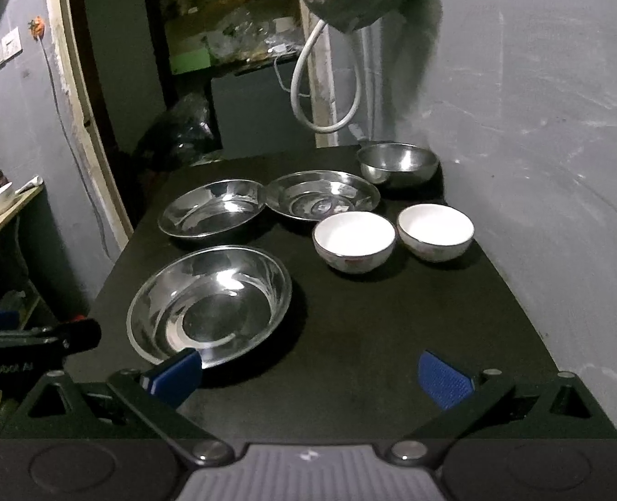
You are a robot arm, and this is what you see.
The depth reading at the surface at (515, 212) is 0.300 m.
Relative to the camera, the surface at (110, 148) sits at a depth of 0.974 m.
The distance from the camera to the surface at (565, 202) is 0.218 m.
